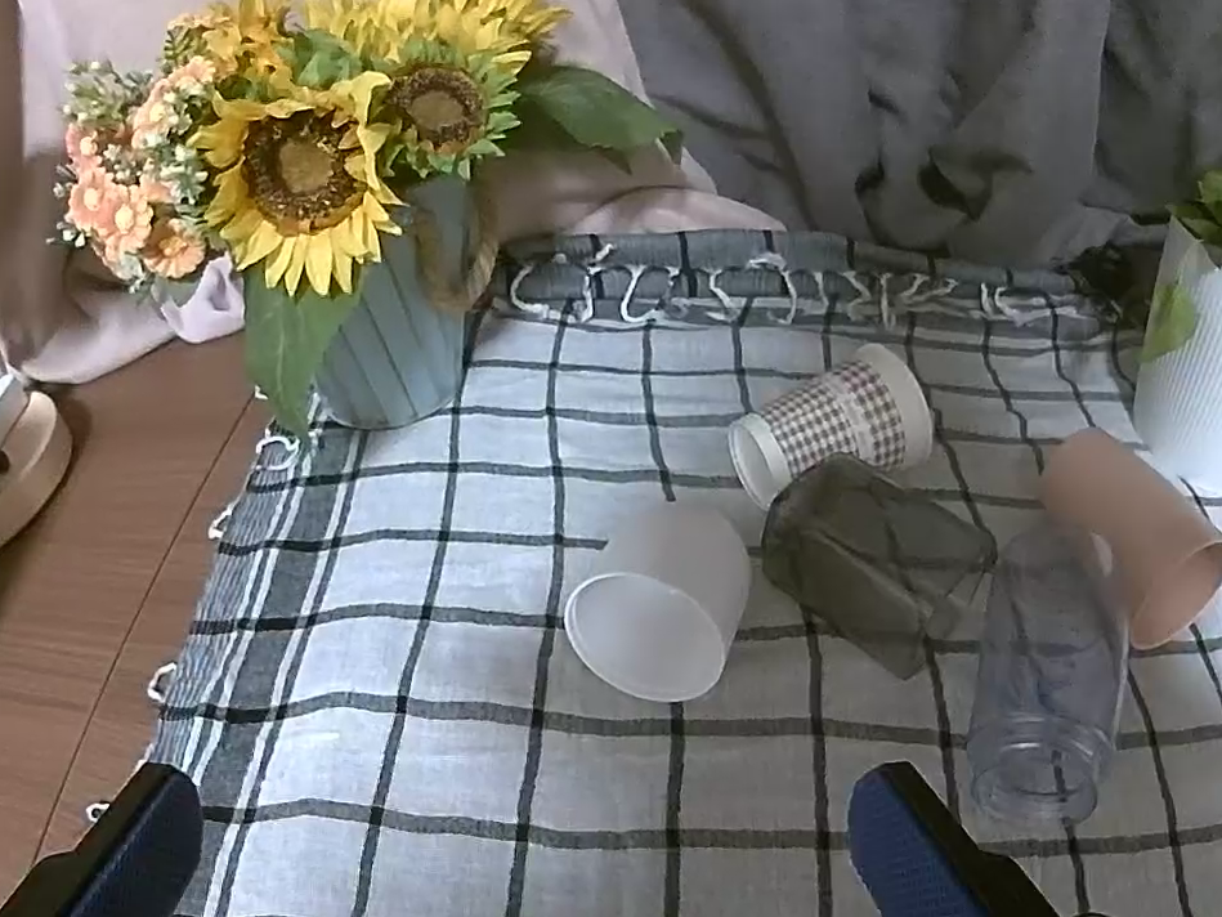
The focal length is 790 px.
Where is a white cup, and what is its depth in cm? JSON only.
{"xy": [652, 621], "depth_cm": 31.4}
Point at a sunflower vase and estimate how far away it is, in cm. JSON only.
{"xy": [394, 358], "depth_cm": 45.4}
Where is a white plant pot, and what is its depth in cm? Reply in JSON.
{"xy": [1189, 423], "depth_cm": 37.3}
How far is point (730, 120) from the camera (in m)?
0.513
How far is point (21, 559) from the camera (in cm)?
45.9
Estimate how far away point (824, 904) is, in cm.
26.8
